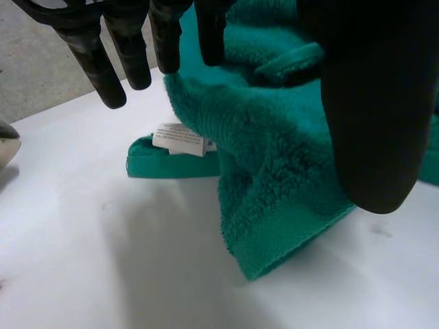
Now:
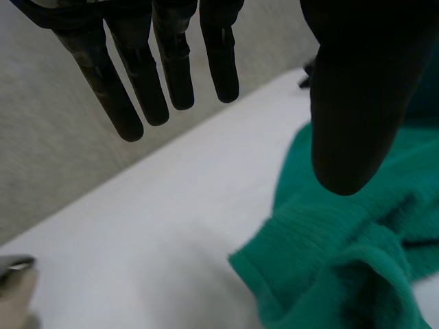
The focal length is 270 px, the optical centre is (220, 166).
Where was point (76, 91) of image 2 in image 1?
out of view
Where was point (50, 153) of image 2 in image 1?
[34, 41]
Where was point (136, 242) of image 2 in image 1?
[113, 121]
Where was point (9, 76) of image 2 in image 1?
out of view
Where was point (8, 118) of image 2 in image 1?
out of view
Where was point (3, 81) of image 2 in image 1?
out of view
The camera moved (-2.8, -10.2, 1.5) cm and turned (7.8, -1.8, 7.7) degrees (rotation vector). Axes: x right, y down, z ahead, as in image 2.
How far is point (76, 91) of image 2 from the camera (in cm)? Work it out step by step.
Same point in image 1: out of view, so can't triangulate
Depth ≈ 59.2 cm
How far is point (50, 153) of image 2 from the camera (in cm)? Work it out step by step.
Same point in image 1: (34, 41)
Lens distortion: small
Corrected for the turn = (34, 41) rotated by (-7.8, 1.8, -7.7) degrees = (42, 108)
Parallax in y = 108 - 153 = -45 px
Pixels from centre = 108 - 166 = -58 px
Depth = (focal length · move down - pixels from centre · move ahead) / parallax = (270 · (-10.2) - (-58) · 1.5) / (-45) = (-2754 - (-87)) / (-45) = -2667 / (-45) = 59.3 cm
